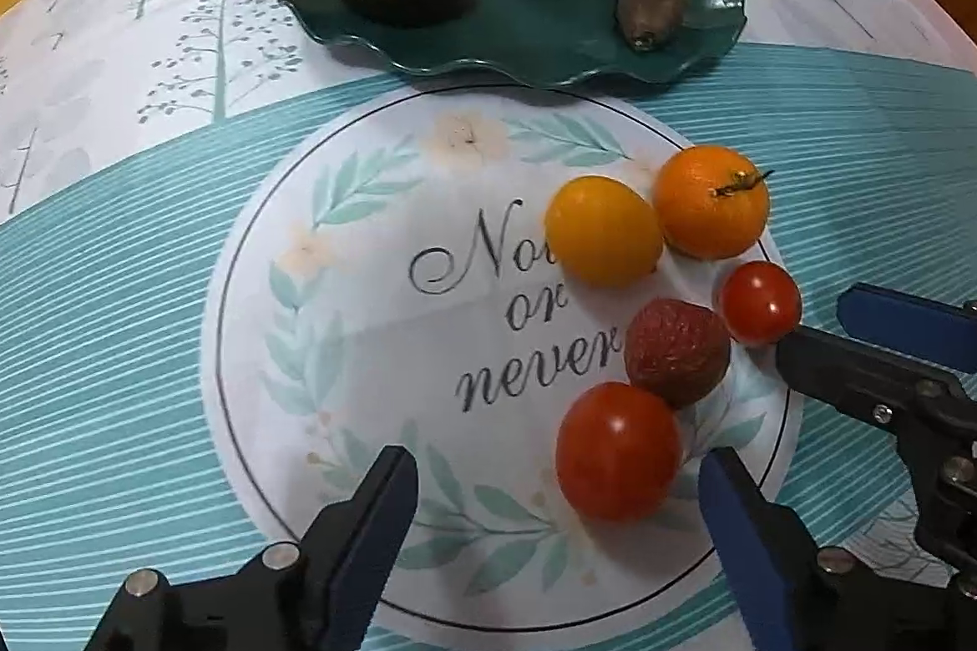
If the image were flipped top-to-bottom, would the small tomato at <760, 300> lie to the right or left of the yellow fruit at <604, 230>? right
If your eyes travel down the frame, which of the dark red lychee or the big tomato at <617, 450> is the final one they meet? the big tomato
To move the dark red lychee away from the middle of the image, do I slide it left or right? right
Which half of the photo should I crop off to remove the dark red lychee, right or left? right
Trimming one side off the image so that the tangerine at <712, 201> stays in, which side goes, the left or right? left
